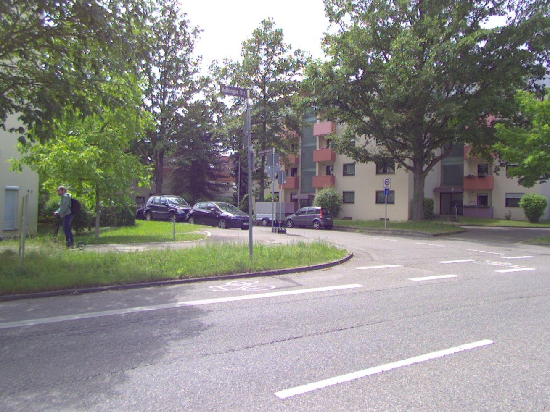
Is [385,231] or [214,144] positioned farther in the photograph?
[214,144]

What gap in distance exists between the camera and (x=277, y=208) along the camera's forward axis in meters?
31.6

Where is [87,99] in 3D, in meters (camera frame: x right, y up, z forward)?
(-4.50, 2.45, 9.52)

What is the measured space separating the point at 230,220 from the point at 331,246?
29.0 feet

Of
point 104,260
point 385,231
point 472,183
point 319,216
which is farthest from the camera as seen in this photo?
point 472,183

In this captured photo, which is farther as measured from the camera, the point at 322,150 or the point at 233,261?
the point at 322,150

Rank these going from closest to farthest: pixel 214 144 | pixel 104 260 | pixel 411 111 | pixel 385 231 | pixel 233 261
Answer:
pixel 104 260
pixel 233 261
pixel 385 231
pixel 411 111
pixel 214 144

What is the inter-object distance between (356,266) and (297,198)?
1443 inches

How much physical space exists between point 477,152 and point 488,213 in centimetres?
764

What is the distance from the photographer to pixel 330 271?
9629mm

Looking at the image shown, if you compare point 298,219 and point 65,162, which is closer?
point 65,162

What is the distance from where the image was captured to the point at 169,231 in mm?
15500

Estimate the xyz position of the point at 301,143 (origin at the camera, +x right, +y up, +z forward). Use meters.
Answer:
(2.94, 6.82, 47.13)

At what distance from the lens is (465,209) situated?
40168mm

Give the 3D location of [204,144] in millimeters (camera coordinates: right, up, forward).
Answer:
(-7940, 6624, 45580)

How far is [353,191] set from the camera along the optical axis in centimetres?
4211

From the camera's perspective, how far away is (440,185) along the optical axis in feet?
135

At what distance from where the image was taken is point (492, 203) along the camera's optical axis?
129 feet

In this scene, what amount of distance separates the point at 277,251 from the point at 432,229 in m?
15.1

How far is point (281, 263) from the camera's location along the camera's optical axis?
32.2ft

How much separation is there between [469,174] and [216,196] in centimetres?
2470

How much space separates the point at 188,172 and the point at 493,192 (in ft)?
107

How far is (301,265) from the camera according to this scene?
9.92 metres
